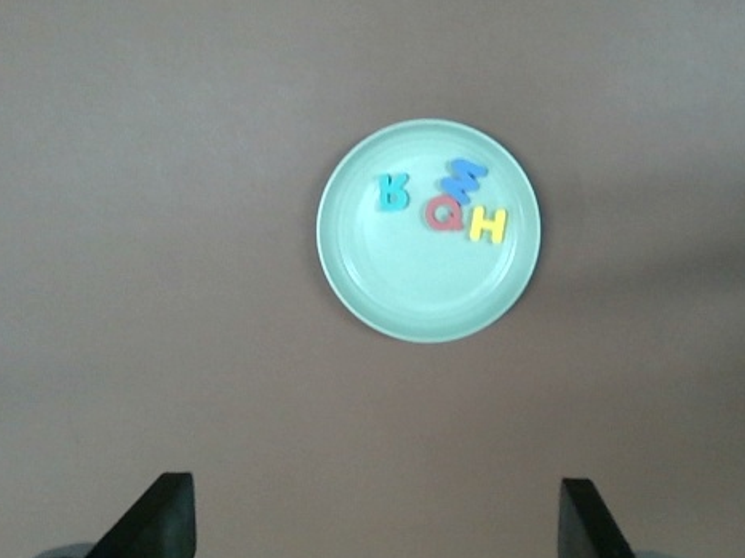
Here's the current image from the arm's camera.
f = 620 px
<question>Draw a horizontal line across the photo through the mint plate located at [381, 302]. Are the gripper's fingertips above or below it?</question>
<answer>The gripper's fingertips appear below the mint plate located at [381, 302] in the photo.</answer>
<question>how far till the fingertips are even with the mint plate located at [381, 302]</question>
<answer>To be level with the mint plate located at [381, 302], the gripper must still advance 16.5 inches.</answer>
